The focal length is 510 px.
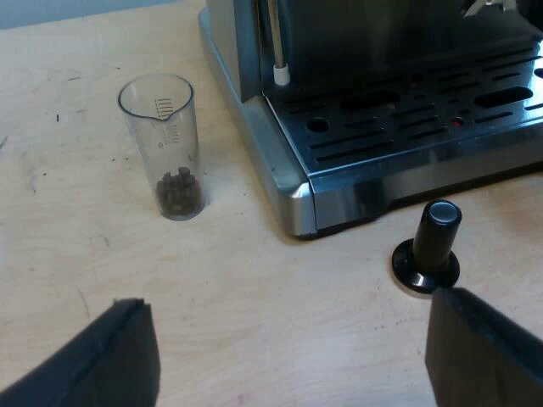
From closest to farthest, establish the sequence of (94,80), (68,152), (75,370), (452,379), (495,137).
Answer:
(75,370)
(452,379)
(495,137)
(68,152)
(94,80)

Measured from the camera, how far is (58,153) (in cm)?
48.4

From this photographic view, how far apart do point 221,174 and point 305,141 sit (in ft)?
0.309

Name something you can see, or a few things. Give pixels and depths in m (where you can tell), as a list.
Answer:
- pale bench (254, 297): 0.380 m
- steel espresso machine (408, 128): 0.419 m
- measuring glass (170, 153)

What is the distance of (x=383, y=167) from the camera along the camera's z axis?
39.1cm

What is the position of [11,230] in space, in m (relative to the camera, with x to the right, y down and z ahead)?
(-0.217, 0.011, 0.423)

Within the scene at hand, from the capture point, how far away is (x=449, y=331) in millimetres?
107

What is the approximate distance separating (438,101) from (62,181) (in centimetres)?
33.5

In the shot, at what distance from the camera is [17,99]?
21.21 inches

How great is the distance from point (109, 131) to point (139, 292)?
0.195m

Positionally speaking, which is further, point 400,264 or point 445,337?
point 400,264

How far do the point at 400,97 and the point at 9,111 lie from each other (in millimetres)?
385

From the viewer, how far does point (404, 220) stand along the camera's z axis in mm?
427

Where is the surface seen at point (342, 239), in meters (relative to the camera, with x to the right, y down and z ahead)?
(0.052, 0.019, 0.415)

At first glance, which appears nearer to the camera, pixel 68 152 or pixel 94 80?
pixel 68 152

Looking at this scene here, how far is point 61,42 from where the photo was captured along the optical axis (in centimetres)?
61.1

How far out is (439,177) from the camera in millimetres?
410

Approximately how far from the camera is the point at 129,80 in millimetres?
560
